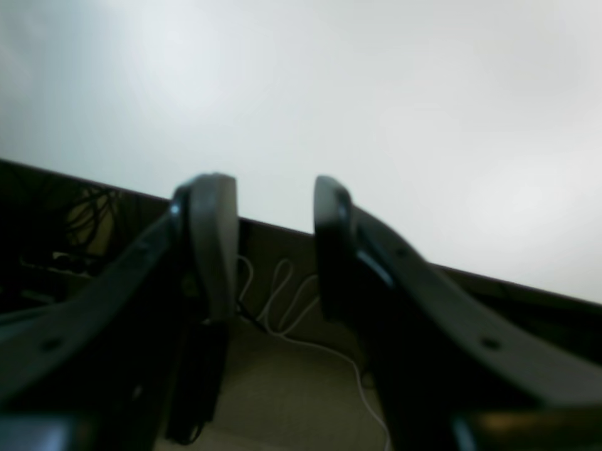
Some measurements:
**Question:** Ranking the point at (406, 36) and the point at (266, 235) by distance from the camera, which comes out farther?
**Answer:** The point at (266, 235)

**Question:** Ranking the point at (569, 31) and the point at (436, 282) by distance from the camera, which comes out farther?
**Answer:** The point at (569, 31)

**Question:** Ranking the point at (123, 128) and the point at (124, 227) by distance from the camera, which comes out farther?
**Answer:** The point at (124, 227)

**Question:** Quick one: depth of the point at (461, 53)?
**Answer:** 23.6 centimetres

